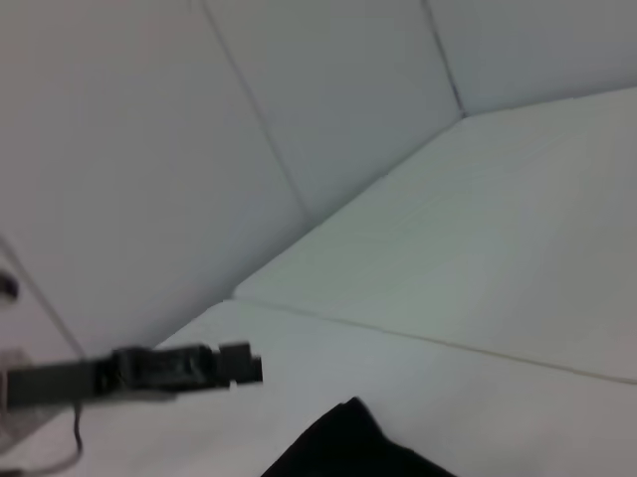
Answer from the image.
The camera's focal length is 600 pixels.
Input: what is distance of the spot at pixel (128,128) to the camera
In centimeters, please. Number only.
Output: 78.5
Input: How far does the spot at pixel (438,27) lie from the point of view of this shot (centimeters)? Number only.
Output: 104.7
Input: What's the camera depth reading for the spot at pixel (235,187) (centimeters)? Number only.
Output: 88.2
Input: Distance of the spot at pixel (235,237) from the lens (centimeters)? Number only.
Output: 89.0
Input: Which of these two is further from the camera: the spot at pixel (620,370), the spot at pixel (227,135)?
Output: spot at pixel (227,135)
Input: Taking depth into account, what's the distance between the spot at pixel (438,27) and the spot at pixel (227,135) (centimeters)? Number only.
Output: 43.9
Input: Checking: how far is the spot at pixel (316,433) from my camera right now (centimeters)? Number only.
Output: 46.2
